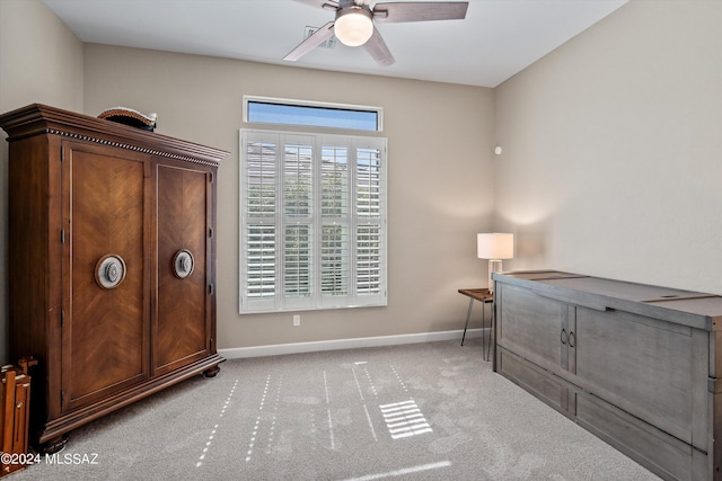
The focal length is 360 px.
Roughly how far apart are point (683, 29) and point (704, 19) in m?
0.12

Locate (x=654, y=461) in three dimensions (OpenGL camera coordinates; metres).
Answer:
(1.54, -1.16, -1.91)

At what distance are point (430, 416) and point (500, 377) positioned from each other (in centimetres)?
99

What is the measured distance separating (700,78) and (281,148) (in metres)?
3.21

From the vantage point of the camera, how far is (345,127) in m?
3.88

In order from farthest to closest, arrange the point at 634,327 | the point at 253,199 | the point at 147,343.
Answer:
the point at 253,199 → the point at 147,343 → the point at 634,327

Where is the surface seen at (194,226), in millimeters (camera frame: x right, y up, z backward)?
(-1364, 111, -2973)

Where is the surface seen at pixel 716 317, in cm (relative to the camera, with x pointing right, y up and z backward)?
(159, -34, -162)

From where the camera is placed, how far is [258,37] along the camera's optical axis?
3.16 metres

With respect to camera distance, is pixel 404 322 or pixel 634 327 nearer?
pixel 634 327

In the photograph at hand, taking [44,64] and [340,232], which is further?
[340,232]

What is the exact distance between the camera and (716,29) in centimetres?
214

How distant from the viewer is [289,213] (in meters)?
3.66

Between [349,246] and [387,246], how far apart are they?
0.44 metres

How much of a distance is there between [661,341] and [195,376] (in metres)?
3.30

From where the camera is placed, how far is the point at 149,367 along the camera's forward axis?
2.63 m

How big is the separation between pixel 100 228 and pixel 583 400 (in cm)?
332

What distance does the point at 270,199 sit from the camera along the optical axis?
3611 millimetres

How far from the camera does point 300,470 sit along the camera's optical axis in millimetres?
1933

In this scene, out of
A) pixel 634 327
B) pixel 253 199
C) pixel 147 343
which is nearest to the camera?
pixel 634 327

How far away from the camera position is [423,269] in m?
4.12

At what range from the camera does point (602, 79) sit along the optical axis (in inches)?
114

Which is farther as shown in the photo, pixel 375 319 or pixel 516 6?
pixel 375 319
